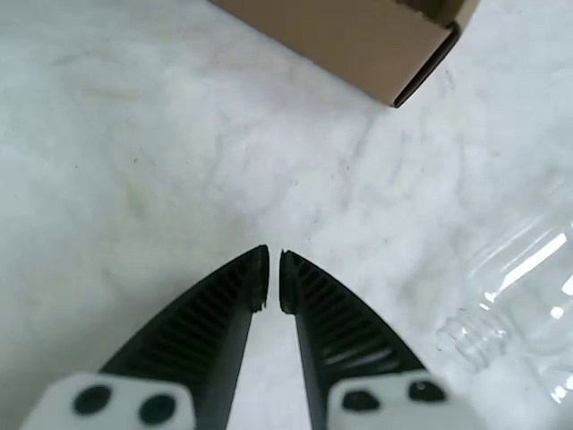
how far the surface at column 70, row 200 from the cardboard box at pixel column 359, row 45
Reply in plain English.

A straight line from the surface at column 70, row 200 to the cardboard box at pixel column 359, row 45 would be 5.1 inches long.

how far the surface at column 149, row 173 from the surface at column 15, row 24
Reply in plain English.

A straight line from the surface at column 149, row 173 to the surface at column 15, row 24 would be 3.6 inches long.

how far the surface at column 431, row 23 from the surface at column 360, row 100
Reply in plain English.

A straight line from the surface at column 431, row 23 to the surface at column 360, row 100 would be 2.1 inches long.

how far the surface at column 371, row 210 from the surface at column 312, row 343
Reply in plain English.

A straight line from the surface at column 371, row 210 to the surface at column 312, row 343 would be 3.5 inches long.

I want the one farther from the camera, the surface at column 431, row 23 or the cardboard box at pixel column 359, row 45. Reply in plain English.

Out of the surface at column 431, row 23 and the cardboard box at pixel column 359, row 45, the one further from the camera is the cardboard box at pixel column 359, row 45.

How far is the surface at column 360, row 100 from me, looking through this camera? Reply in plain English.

The surface at column 360, row 100 appears at a camera distance of 7.3 inches.

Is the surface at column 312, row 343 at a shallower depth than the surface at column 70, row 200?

Yes

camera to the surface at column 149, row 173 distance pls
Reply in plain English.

The surface at column 149, row 173 sits 6.5 inches from the camera.

